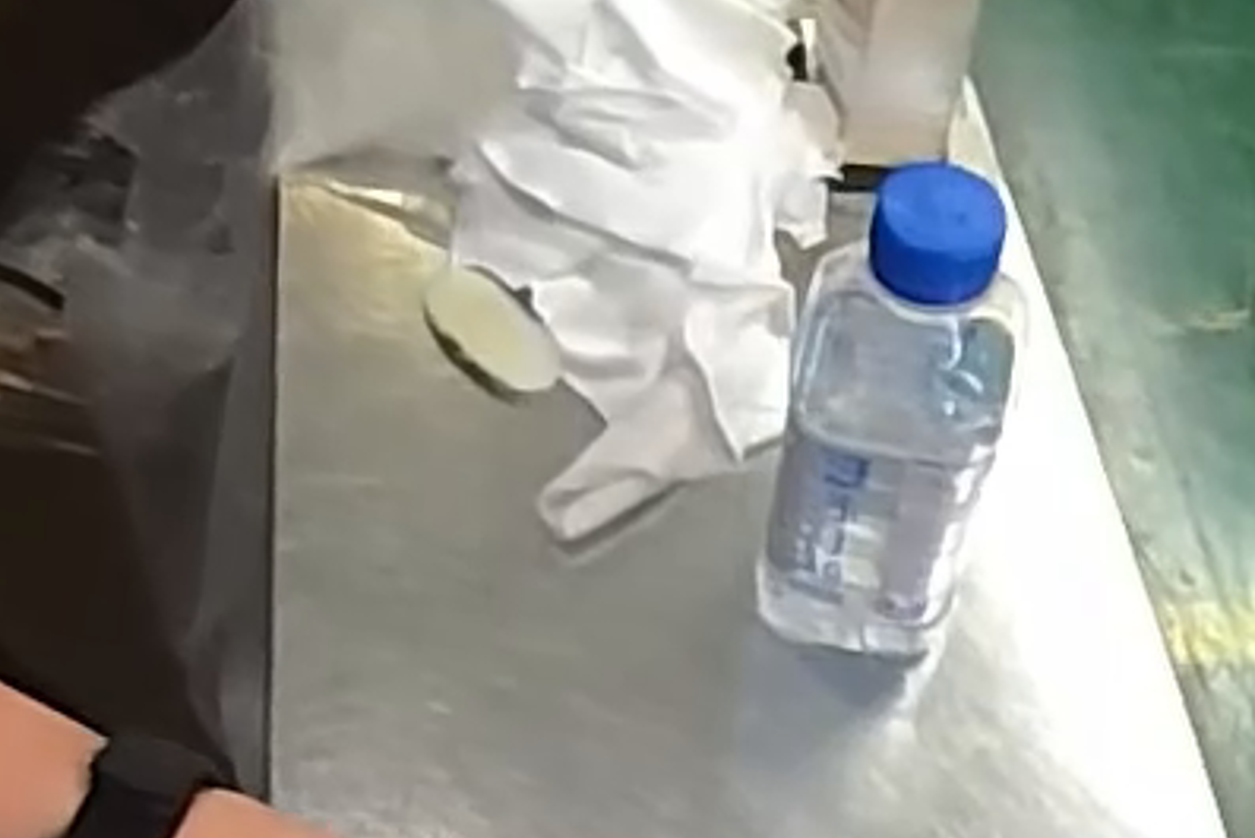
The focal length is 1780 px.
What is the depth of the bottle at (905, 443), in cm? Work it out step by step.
Endpoints: (936, 162), (856, 656)
Physical size ~ 13.8 cm
Size in the image = sqrt((936 - 856)**2 + (656 - 162)**2) = 500 px
Depth = focal length * physical size / size in the image = 1780 * 13.8 / 500 = 49.1 cm
